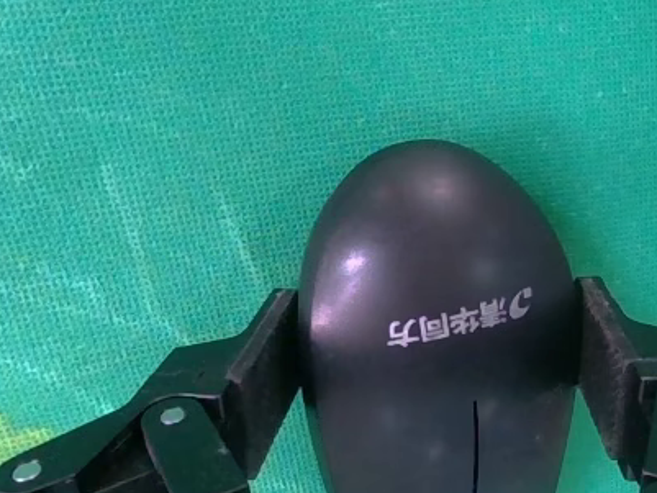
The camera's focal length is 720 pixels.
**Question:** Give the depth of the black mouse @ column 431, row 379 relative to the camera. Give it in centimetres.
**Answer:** 13.1 centimeters

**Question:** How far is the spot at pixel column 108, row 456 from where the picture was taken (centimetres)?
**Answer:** 10.7 centimeters

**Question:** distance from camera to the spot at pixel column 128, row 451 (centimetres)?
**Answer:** 11.0 centimeters

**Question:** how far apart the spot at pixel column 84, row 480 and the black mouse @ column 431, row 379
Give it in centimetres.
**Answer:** 6.2 centimeters

